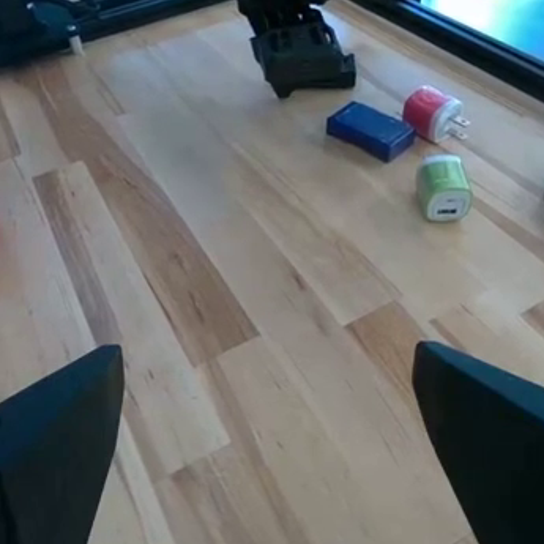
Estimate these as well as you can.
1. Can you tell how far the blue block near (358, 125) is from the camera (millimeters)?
400 millimeters
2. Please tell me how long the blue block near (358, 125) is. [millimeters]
63 millimeters
